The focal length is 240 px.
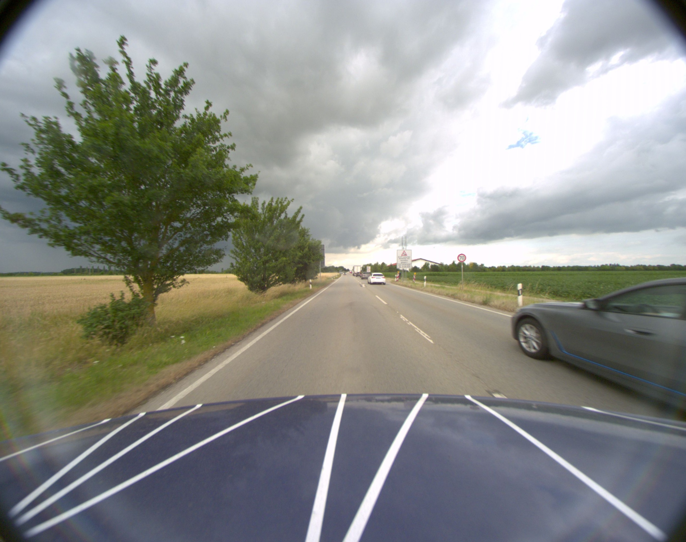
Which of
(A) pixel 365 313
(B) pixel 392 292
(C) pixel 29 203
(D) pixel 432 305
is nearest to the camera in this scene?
(C) pixel 29 203

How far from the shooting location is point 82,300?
13869mm

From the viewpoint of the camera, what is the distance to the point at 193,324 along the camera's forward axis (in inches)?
288

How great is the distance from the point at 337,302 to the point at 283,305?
3.13 m

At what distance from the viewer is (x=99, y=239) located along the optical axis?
17.4 feet

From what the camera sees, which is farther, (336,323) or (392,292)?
(392,292)

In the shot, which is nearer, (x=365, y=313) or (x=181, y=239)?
(x=181, y=239)

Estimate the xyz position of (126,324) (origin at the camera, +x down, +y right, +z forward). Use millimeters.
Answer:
(1132, -4840, 5341)

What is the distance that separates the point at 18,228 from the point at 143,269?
2246 millimetres

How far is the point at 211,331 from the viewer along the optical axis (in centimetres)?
679

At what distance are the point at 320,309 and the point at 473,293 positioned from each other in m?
10.6

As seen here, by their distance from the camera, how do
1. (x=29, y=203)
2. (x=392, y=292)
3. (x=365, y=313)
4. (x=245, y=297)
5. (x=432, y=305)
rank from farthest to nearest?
1. (x=392, y=292)
2. (x=245, y=297)
3. (x=432, y=305)
4. (x=365, y=313)
5. (x=29, y=203)

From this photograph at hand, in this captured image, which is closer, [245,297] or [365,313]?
[365,313]

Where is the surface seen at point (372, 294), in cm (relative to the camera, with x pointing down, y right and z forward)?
(146, 203, 1721)

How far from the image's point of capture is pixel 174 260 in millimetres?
6358

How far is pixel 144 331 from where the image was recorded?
5.57 meters

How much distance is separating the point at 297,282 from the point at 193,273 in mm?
17121

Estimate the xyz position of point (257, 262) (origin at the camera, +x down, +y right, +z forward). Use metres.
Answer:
(-0.68, -5.16, 14.26)

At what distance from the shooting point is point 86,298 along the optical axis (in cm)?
1556

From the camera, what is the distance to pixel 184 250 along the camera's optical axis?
777 cm

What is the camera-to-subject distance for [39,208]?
5.53 m

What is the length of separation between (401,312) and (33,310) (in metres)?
17.0

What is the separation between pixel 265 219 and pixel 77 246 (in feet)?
29.9
